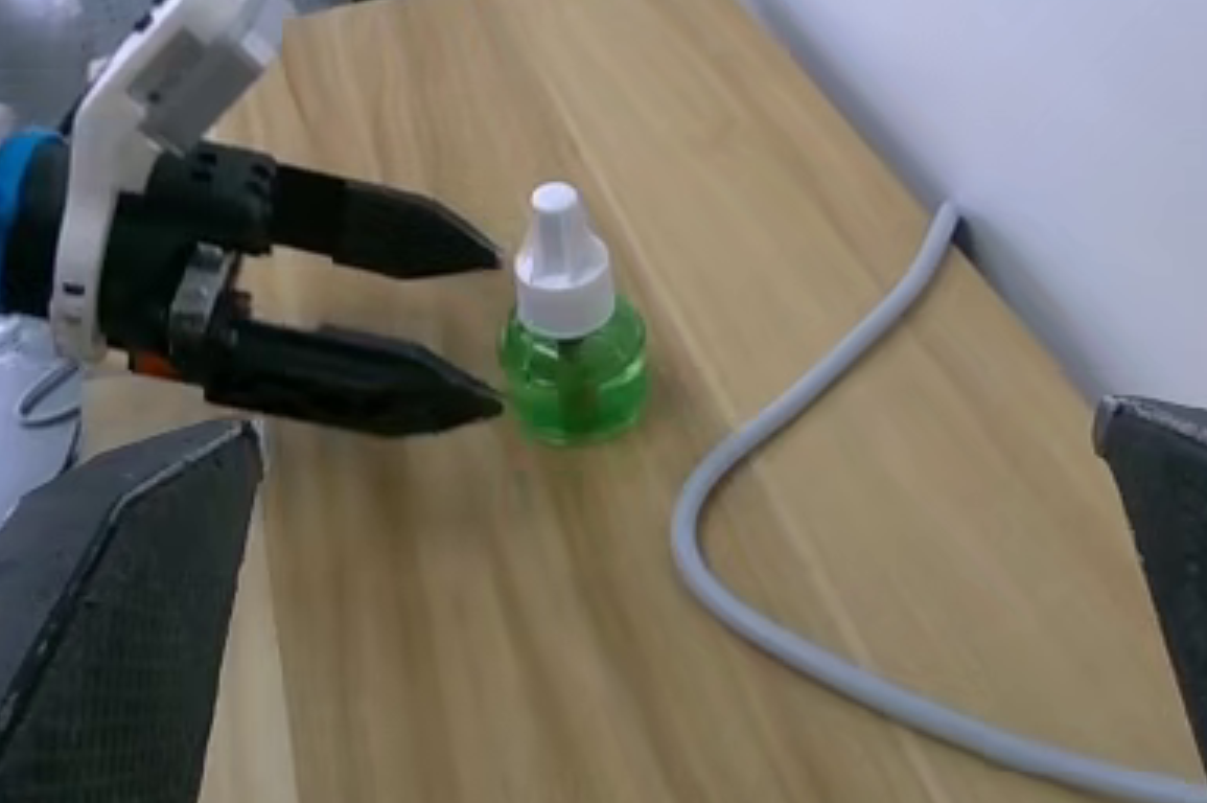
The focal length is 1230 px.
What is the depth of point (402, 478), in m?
0.36
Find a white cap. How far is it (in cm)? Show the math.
Position in the image: (565, 280)
Opposite edges: (557, 183), (570, 339)
Size in pixels = sqrt((570 - 557)^2 + (339 - 183)^2) = 157 px
Actual size: about 4.6 cm
Depth = focal length * actual size / size in pixels = 1230 * 4.6 / 157 = 36.0 cm
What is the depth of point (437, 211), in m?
0.39
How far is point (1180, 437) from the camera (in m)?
0.09
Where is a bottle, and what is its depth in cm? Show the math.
Position in the image: (572, 349)
Opposite edges: (575, 189), (575, 443)
Size in pixels = 443 - 189 = 254 px
Actual size: about 7.7 cm
Depth = focal length * actual size / size in pixels = 1230 * 7.7 / 254 = 37.3 cm
